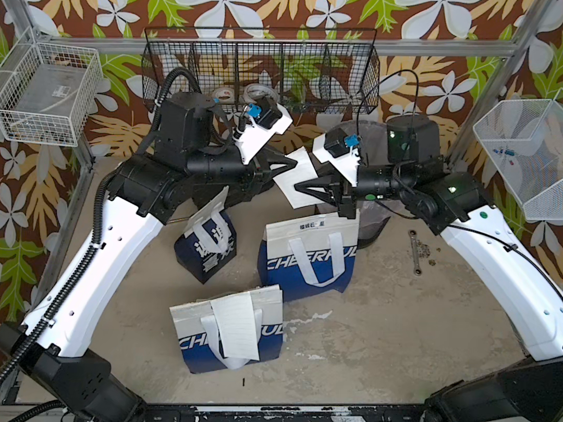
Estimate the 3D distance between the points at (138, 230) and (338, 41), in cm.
74.6
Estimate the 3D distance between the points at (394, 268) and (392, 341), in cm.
19.5
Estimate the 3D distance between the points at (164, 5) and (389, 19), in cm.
53.4
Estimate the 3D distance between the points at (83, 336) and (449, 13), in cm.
101.2
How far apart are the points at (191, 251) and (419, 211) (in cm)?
51.1
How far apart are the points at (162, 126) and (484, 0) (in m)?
0.86
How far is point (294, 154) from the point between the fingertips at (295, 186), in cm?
7.5
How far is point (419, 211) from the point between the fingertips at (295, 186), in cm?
21.0
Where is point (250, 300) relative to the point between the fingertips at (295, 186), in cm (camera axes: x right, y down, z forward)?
-7.7, 20.0, 1.3
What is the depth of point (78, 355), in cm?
43.1
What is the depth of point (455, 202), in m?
0.49
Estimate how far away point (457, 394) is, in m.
0.61
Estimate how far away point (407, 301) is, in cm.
93.6
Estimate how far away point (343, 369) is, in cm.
83.8
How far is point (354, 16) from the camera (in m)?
0.91
